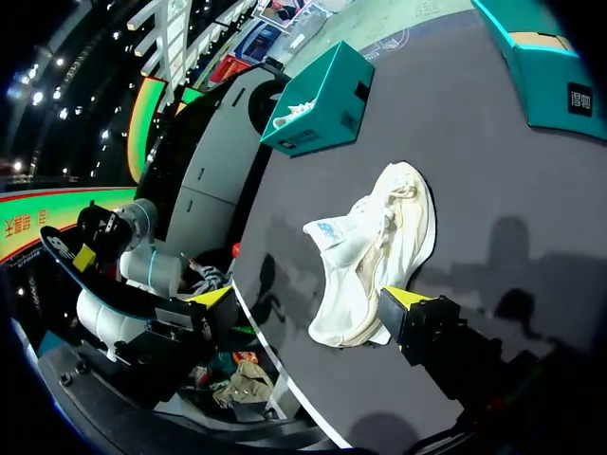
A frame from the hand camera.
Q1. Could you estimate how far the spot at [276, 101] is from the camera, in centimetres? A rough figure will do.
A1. The distance between the lens and the spot at [276, 101] is 260 centimetres.

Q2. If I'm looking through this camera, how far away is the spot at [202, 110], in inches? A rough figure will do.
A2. Along the camera's viewing axis, the spot at [202, 110] is 84 inches out.

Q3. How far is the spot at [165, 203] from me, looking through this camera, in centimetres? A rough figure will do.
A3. The spot at [165, 203] appears at a camera distance of 209 centimetres.

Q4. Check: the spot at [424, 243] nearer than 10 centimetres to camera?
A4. no

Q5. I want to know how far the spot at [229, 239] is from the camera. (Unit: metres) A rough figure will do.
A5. The spot at [229, 239] has a depth from the camera of 2.60 metres.

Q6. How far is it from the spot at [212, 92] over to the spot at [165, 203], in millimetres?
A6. Measured in 3D, the distance from the spot at [212, 92] to the spot at [165, 203] is 1618 millimetres.

